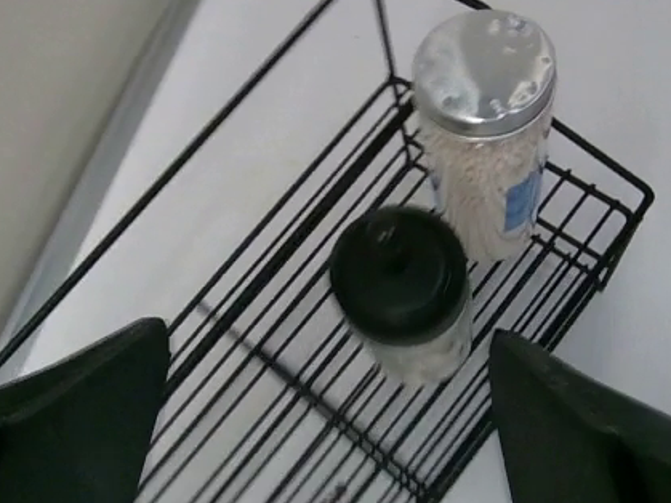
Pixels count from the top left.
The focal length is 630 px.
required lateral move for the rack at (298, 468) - Left
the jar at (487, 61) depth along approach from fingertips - 0.15 metres
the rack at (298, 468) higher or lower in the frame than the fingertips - Lower
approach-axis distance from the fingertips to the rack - 0.11 metres
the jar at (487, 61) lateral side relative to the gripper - Right
